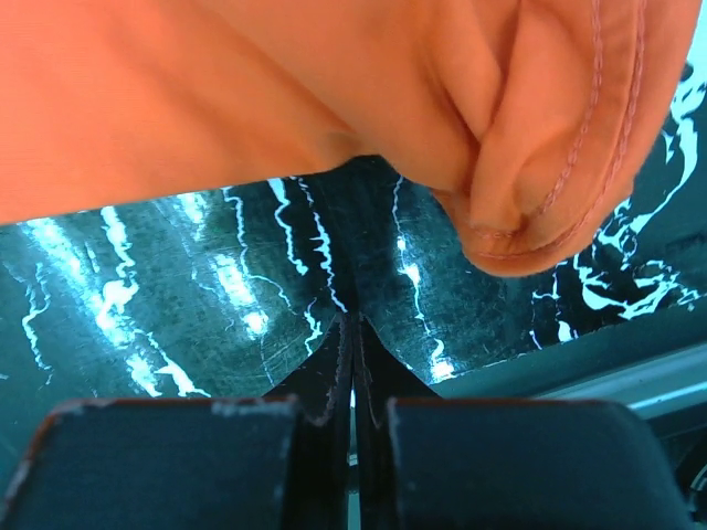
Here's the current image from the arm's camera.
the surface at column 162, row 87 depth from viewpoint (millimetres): 112
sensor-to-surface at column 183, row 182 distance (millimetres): 126
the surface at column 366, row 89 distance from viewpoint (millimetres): 95
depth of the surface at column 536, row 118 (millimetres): 88
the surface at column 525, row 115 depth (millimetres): 88
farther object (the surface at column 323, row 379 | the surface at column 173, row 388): surface at column 173, row 388
